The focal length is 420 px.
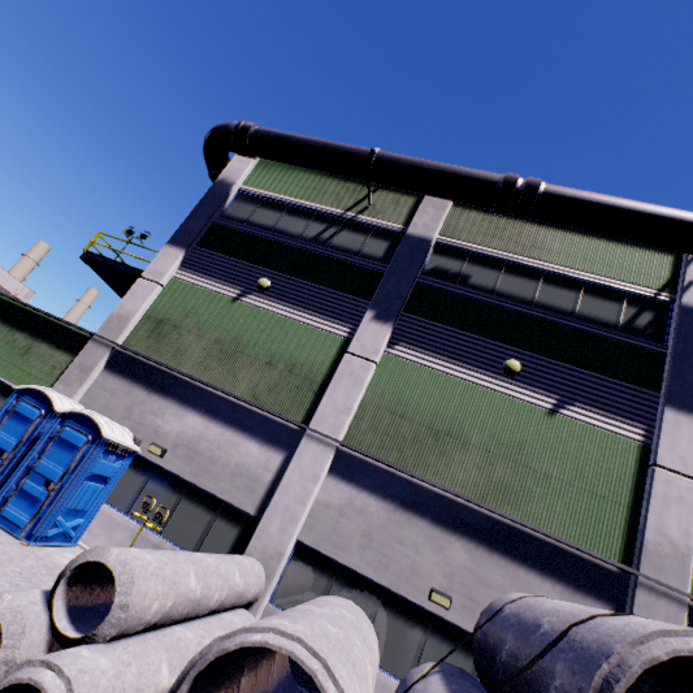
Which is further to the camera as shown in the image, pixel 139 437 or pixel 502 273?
pixel 502 273

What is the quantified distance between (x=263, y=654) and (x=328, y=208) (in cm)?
1317

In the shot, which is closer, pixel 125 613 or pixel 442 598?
pixel 125 613

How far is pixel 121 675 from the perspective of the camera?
425 cm

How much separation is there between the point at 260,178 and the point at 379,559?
14002mm

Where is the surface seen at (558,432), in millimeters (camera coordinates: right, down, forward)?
(5358, 2171, 10684)

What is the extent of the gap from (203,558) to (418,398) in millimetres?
6656

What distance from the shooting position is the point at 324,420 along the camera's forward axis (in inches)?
443

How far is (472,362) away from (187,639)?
9137 millimetres

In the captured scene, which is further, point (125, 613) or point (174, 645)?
point (174, 645)

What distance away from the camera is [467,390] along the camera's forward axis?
1144 cm

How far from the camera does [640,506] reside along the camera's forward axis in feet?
31.9

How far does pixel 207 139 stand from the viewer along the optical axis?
16.0 metres

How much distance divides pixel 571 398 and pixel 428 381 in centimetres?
367

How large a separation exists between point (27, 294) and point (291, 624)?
3240 inches

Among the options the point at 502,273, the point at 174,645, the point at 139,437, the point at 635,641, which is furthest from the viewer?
the point at 502,273

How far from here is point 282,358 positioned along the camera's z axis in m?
12.5

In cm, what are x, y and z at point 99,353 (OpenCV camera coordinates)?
(-790, 20, 1307)

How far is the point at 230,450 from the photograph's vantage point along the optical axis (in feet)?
37.2

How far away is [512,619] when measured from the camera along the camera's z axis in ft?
21.0

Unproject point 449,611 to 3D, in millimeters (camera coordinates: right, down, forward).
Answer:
(2240, 5808, 9140)

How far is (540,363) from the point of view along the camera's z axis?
11.6m

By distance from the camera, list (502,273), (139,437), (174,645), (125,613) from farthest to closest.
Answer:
(502,273), (139,437), (174,645), (125,613)
